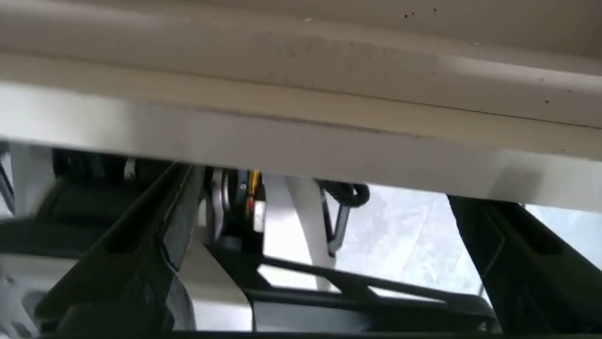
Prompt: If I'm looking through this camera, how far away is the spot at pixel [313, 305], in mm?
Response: 252 mm or so.

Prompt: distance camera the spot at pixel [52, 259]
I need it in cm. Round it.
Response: Around 25 cm.

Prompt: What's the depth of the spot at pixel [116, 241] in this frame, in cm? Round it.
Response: Looks like 8 cm.

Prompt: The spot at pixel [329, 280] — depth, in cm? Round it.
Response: The depth is 27 cm.

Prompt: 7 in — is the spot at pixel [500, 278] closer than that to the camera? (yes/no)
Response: Yes

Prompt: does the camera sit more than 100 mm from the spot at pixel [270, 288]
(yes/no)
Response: Yes

